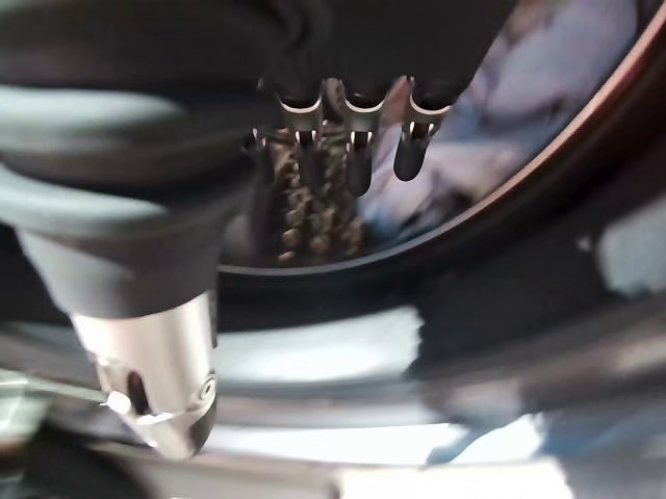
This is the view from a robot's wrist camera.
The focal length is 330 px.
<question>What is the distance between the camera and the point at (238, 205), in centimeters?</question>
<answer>6.2 cm.</answer>
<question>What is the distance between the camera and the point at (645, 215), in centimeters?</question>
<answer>13.4 cm.</answer>
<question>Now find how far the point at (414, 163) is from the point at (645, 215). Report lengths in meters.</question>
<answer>0.096 m.</answer>
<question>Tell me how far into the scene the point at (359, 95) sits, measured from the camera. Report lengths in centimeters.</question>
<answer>10.8 cm.</answer>
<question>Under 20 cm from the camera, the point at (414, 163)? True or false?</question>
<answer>True.</answer>
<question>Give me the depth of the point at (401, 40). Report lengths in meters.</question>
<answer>0.062 m.</answer>
